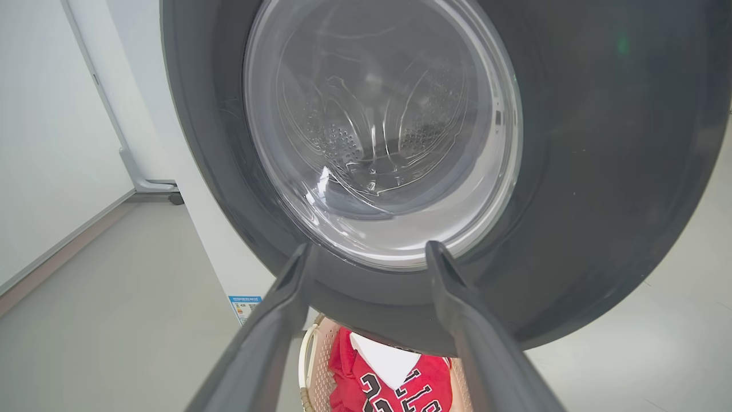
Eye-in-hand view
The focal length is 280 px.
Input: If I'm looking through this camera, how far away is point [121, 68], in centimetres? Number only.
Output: 76.7
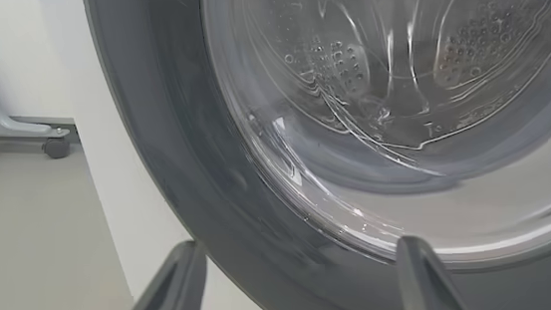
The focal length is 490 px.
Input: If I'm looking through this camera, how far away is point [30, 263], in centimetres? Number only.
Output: 85.4
